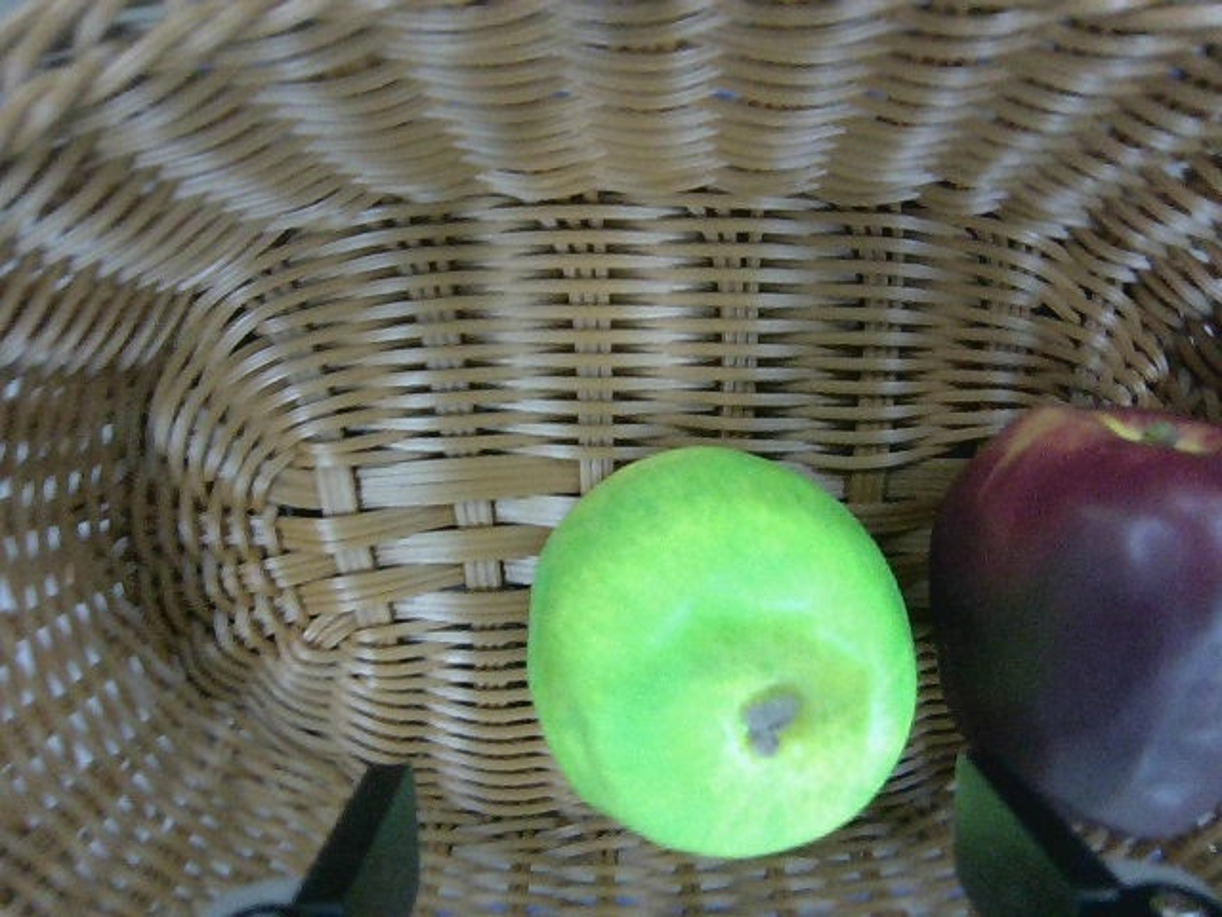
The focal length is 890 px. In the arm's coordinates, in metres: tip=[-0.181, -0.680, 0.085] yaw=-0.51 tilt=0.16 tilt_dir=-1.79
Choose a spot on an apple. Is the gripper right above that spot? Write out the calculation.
Apple: pixel (722, 658)
Where the gripper would land: (680, 778)
Offset right in the image ≈ 0.007 m
Offset up in the image ≈ 0.024 m
Image right, in the arm's axes = (cos(yaw), sin(yaw)) = (cos(-0.51), sin(-0.51)) = (0.873, -0.488)
Image up, in the arm's axes = (-sin(yaw), cos(yaw)) = (0.488, 0.873)
Move = offset right · image right + offset up · image up = 0.007 · (0.873, -0.488) + 0.024 · (0.488, 0.873) = (0.018, 0.018) m
New position = tip + move = (-0.181, -0.680) + (0.018, 0.018) = (-0.163, -0.662) m
Length of the move = √(0.018² + 0.018²) = 0.025 m
Lined up (within 0.02 m)? 0.025 ≥ 0.02, so no
